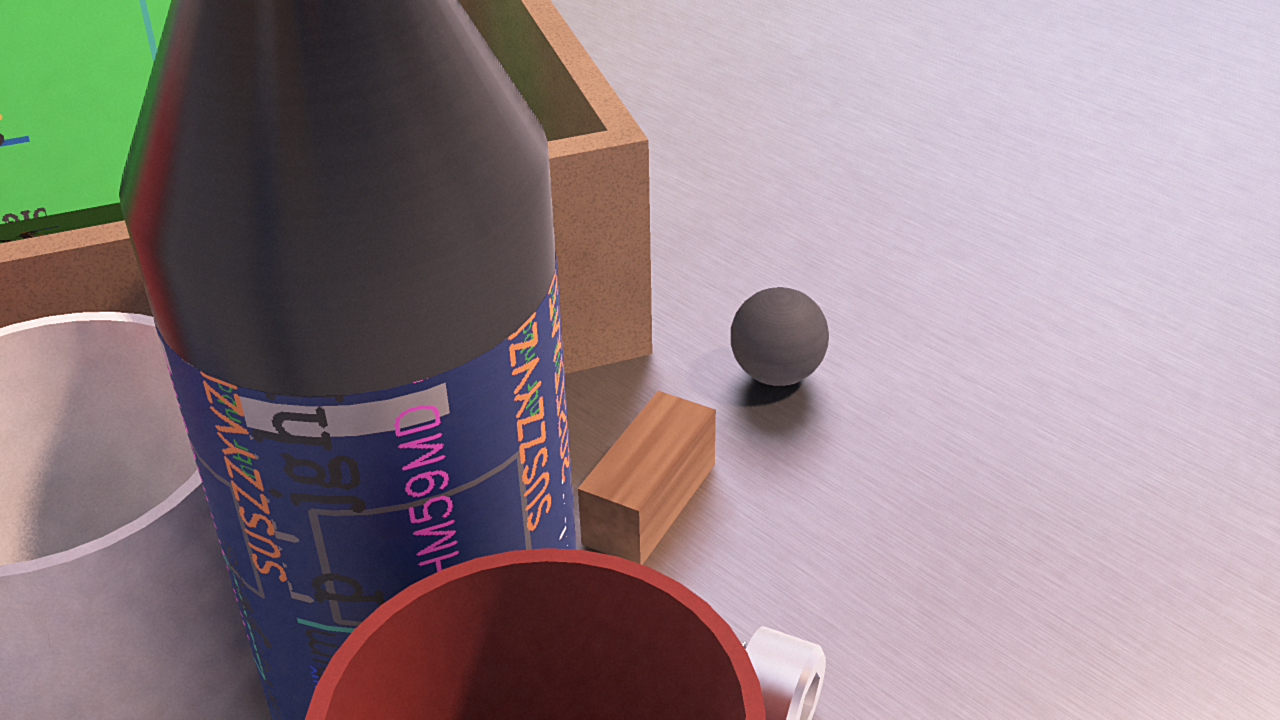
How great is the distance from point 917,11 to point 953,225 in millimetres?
173

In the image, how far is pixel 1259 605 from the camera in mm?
346

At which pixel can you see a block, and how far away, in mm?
[647, 477], 357 mm

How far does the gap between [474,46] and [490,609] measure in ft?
0.313

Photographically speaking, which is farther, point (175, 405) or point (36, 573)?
point (175, 405)

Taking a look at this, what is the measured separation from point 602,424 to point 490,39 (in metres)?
0.186

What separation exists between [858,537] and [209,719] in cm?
16.7

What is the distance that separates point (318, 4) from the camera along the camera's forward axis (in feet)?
0.632

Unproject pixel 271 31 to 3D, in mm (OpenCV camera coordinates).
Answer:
(-51, -45, 193)

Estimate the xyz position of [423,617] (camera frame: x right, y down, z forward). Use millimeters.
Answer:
(-36, 43, 234)

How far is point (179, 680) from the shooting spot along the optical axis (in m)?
0.291

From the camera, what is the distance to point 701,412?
0.376m

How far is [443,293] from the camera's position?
0.687ft

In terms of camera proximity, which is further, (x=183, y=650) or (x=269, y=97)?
(x=183, y=650)

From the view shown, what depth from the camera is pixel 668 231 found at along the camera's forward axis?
483mm

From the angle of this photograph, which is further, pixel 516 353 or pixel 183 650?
pixel 183 650

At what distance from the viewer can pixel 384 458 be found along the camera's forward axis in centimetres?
22.3

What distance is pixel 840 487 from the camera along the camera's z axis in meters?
0.382
